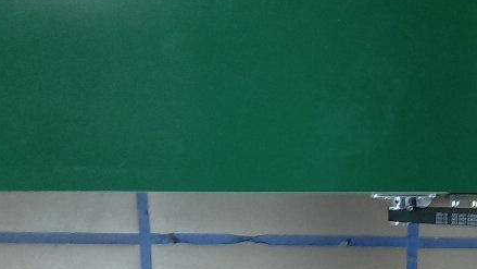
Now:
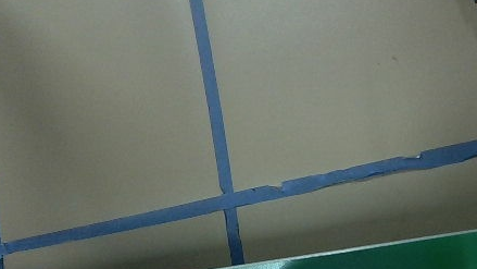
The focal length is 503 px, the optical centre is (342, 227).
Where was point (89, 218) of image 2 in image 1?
out of view
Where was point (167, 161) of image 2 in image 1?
out of view
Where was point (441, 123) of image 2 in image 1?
out of view
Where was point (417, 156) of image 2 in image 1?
out of view
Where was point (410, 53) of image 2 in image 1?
out of view
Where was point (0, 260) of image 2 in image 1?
out of view
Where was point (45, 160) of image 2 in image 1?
out of view
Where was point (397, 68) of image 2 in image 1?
out of view
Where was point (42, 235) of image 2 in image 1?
out of view
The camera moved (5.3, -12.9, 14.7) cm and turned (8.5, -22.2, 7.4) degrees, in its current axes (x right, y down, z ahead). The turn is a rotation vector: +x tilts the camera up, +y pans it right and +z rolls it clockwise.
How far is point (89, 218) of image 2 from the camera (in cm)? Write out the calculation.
Match in image 1: out of view, so can't triangulate
Estimated depth ≈ 39.3 cm
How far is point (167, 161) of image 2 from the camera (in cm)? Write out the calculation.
Match in image 1: out of view, so can't triangulate
Estimated depth ≈ 35.9 cm
